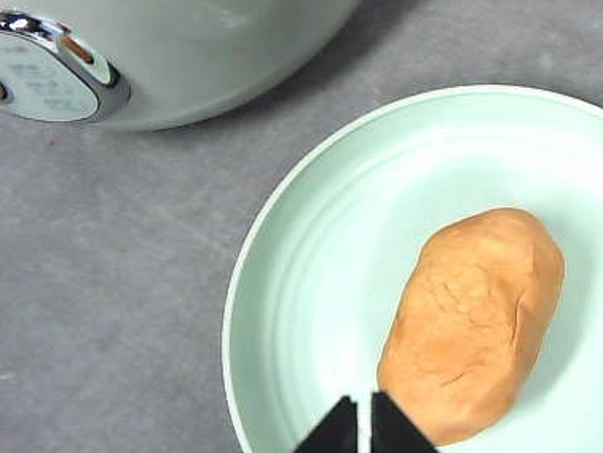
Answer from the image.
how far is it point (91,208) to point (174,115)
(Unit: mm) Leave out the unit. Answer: 76
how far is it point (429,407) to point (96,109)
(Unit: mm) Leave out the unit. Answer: 181
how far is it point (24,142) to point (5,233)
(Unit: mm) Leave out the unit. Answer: 50
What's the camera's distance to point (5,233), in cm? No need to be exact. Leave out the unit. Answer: 38
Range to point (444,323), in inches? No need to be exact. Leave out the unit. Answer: 9
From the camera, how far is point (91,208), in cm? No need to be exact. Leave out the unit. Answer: 37
